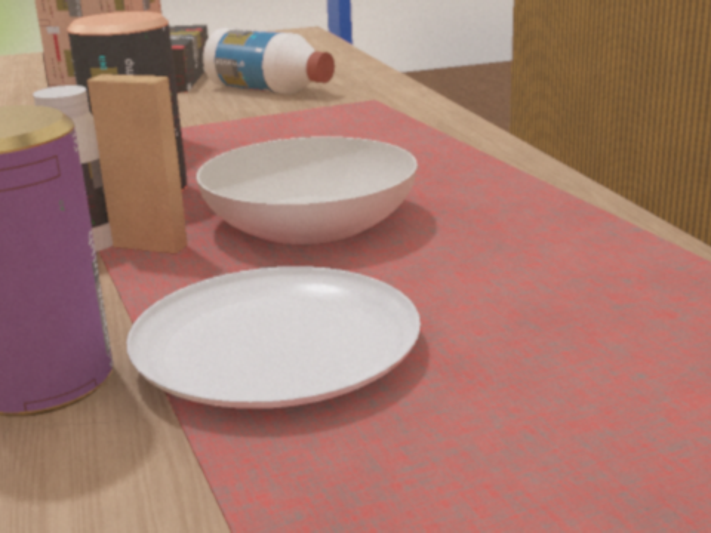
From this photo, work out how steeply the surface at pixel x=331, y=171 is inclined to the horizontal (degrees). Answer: 47°.
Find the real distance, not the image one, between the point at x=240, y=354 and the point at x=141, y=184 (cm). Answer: 16.1 cm.
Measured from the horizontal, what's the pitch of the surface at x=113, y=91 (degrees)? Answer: 90°.
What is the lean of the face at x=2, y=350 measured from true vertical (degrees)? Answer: 0°.
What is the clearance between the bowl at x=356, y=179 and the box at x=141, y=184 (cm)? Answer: 1.3 cm.
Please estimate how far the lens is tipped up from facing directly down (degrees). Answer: 67°.
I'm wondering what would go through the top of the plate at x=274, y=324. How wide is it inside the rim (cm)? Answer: 13.3 cm.
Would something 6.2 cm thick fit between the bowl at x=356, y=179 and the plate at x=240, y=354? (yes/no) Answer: No.
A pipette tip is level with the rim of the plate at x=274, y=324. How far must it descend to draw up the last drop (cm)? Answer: 1.0 cm.
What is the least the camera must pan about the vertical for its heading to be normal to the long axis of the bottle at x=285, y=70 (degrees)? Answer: 36°.
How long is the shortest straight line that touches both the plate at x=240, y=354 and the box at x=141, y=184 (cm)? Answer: 7.4 cm.
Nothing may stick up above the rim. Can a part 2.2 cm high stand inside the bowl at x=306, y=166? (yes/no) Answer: Yes.
